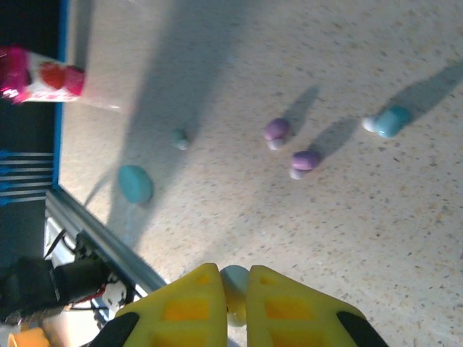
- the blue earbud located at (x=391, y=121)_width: 1.7cm
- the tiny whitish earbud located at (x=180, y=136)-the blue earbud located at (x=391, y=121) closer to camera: the blue earbud
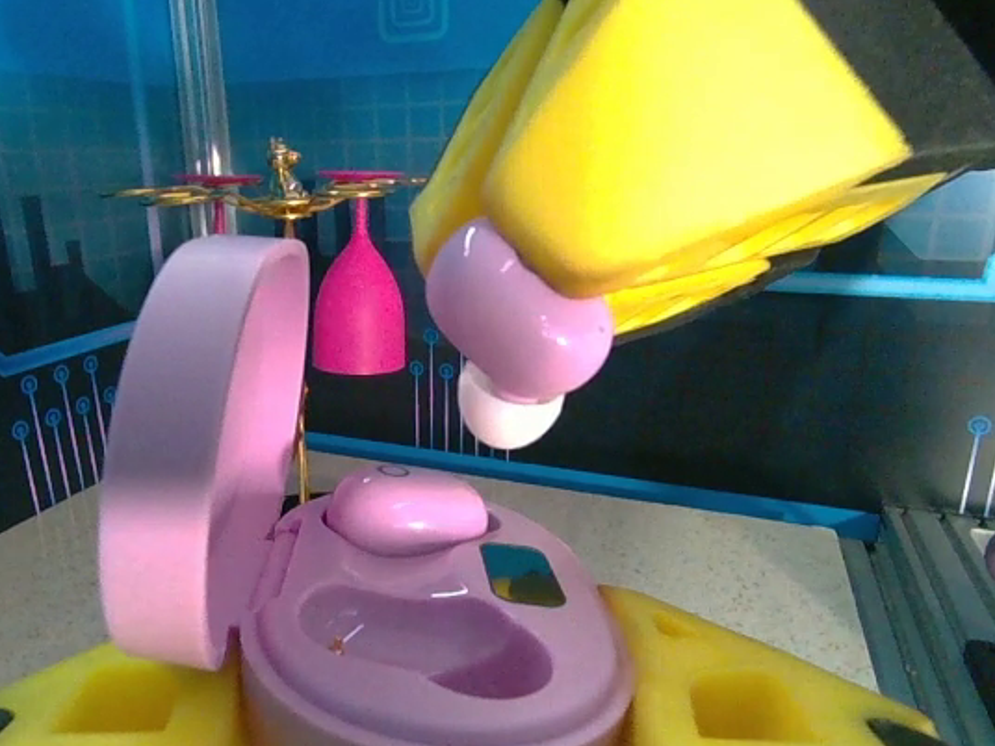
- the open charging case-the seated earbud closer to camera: the open charging case
